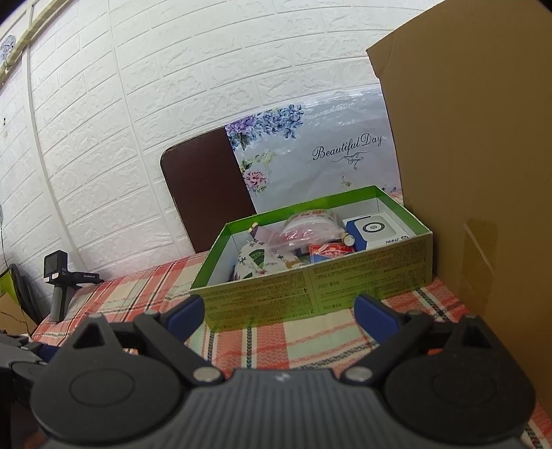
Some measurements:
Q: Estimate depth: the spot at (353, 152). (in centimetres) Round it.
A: 53 cm
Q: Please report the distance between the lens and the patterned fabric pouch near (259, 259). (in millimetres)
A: 334 mm
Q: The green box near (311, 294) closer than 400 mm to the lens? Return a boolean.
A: true
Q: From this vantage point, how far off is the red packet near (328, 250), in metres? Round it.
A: 0.32 m
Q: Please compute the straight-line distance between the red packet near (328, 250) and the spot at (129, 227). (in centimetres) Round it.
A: 50 cm
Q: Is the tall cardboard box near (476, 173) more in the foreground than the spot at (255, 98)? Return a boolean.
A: true
